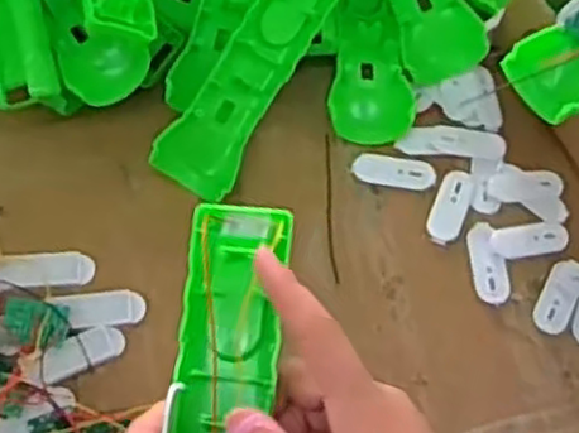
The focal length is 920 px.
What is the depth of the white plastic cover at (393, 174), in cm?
56.4
